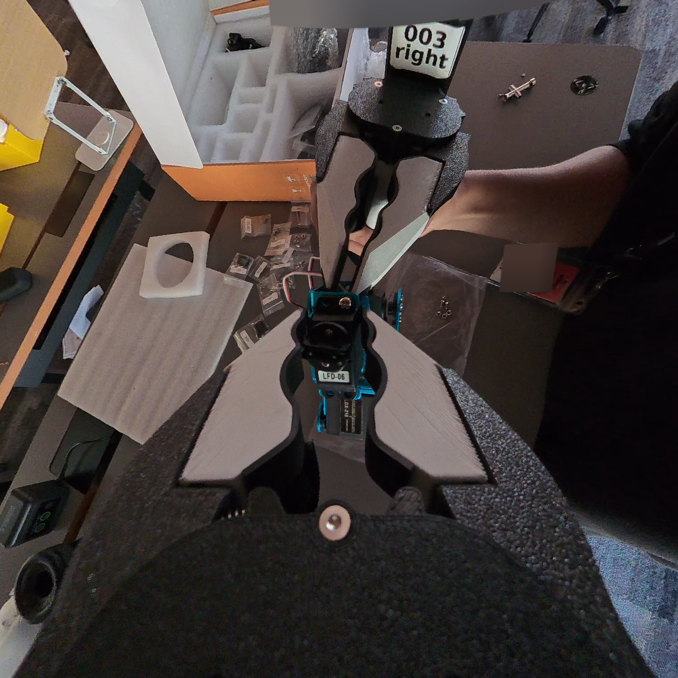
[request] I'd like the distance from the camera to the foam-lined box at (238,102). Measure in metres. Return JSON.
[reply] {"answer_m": 0.487}
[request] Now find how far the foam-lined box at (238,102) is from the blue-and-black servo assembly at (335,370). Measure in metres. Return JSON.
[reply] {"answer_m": 0.571}
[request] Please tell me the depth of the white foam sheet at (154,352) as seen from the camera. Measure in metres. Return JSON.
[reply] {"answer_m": 0.492}
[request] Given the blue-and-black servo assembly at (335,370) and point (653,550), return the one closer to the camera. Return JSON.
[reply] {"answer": "blue-and-black servo assembly at (335,370)"}
